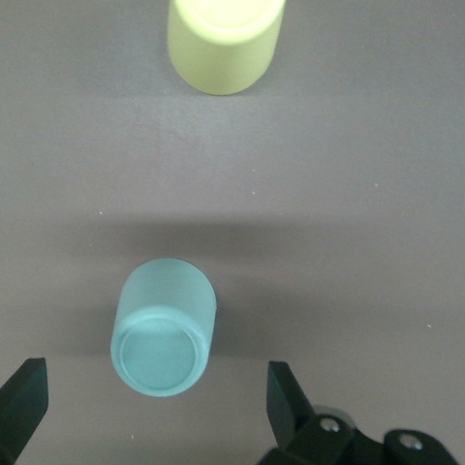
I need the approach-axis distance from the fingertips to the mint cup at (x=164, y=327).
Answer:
Approximately 42 mm.
